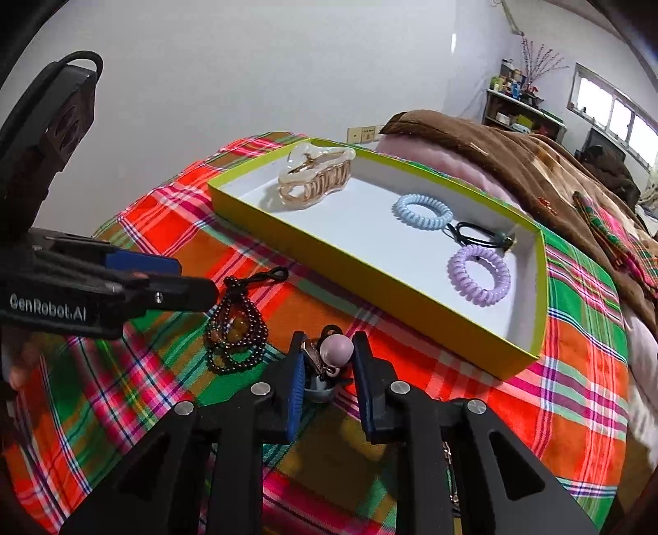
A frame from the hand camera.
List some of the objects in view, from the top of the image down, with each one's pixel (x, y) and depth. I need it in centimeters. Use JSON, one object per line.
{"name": "pink pillow", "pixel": [432, 155], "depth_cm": 40.0}
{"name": "clear hair claw clip", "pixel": [311, 172], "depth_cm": 20.2}
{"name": "blue spiral hair tie", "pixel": [400, 208], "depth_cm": 21.3}
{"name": "black hair tie", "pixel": [501, 240], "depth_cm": 19.2}
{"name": "purple spiral hair tie", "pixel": [479, 296], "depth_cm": 15.2}
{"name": "black beaded bracelet", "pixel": [236, 325], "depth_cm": 14.0}

